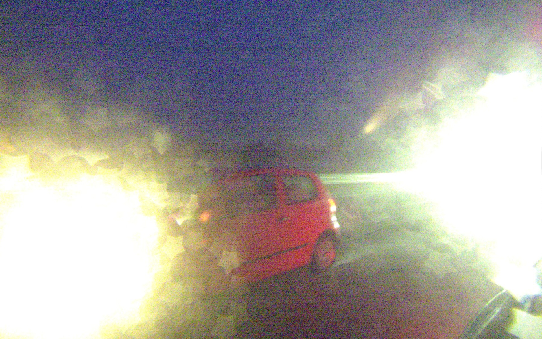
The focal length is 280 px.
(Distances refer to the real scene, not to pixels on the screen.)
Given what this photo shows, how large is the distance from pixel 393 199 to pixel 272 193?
11021mm

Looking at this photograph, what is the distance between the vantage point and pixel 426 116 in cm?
246

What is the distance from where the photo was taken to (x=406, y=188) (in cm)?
2056

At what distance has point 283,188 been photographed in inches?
154

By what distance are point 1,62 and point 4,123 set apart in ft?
3.15

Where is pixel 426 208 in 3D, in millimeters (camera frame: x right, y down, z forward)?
(5901, 1494, 10416)

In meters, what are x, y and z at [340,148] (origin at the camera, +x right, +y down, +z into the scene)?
(0.32, -0.08, 1.24)

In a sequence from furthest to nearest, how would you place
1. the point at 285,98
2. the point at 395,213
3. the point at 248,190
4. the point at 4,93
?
the point at 395,213 → the point at 4,93 → the point at 248,190 → the point at 285,98

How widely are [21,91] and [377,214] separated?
9282 mm

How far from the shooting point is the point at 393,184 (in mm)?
25026

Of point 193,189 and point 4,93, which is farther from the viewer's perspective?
point 4,93

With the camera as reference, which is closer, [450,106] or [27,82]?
[450,106]

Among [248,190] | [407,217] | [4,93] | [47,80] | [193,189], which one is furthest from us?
[407,217]

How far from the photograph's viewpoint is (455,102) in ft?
8.05

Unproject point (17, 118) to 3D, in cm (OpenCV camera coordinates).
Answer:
(-426, -78, 477)

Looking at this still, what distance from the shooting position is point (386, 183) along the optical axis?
25.0 m

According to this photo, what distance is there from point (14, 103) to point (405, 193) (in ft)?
57.1

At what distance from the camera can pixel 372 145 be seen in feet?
3.45

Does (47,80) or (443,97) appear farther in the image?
(47,80)

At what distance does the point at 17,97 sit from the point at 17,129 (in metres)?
0.52

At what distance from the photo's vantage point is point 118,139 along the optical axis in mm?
6964

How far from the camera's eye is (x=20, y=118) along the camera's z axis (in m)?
4.80

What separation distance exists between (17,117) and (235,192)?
421 centimetres
